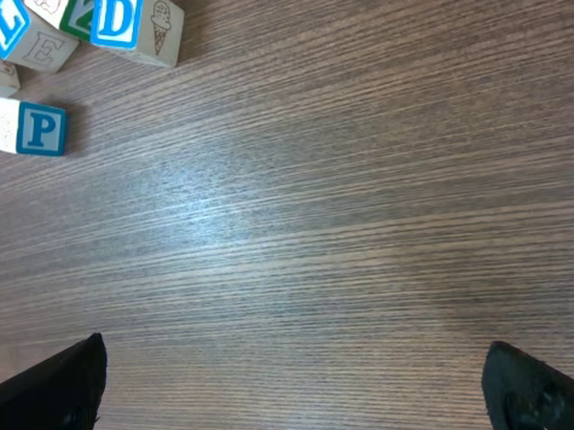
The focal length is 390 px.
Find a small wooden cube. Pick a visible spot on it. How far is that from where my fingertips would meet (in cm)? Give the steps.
Where the fingertips would meet: at (294, 360), depth ~ 9.5 cm
Small wooden cube: at (23, 126), depth ~ 21.8 cm
Ahead = object depth - fingertip depth = 21.8 - 9.5 = 12.3 cm
Right of the fingertips ~ -15.2 cm
Down from the fingertips ~ -8.5 cm
Distance = sqrt(ahead**2 + right**2 + down**2) = sqrt(12.3**2 + (-15.2)**2 + (-8.5)**2) = 21.3 cm
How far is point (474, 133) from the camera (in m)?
0.161
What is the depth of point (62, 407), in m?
0.078
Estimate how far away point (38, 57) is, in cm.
22.4
